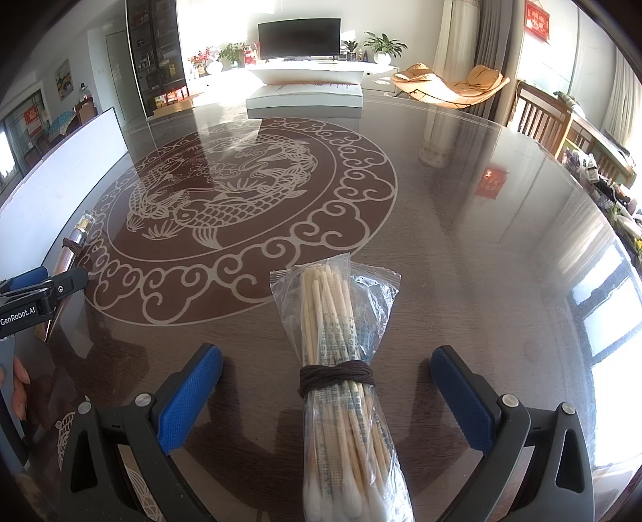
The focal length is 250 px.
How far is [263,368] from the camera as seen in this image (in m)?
0.136

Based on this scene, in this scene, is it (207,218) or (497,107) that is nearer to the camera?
(207,218)

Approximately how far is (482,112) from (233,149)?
8.599 ft

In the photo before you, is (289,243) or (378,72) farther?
(378,72)

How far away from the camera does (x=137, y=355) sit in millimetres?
134

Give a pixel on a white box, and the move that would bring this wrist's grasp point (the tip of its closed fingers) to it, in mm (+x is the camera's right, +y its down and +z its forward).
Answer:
[305,102], offset (-39, -385, 278)

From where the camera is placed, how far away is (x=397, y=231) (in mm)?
202

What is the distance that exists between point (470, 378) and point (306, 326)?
0.257 feet

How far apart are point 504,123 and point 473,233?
2.446 metres

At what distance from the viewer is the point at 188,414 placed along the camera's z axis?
78 millimetres

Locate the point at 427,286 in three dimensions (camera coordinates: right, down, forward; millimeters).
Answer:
(75, 8, 170)

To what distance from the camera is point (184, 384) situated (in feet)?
0.266

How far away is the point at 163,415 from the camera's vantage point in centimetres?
6.1

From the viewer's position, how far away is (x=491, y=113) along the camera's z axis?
162.6cm

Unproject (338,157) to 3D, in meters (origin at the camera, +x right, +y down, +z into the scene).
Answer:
(0.017, -0.146, 0.279)

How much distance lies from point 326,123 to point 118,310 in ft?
1.282

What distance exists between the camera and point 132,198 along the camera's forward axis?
0.247 m

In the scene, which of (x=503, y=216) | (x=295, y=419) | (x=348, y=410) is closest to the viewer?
(x=348, y=410)
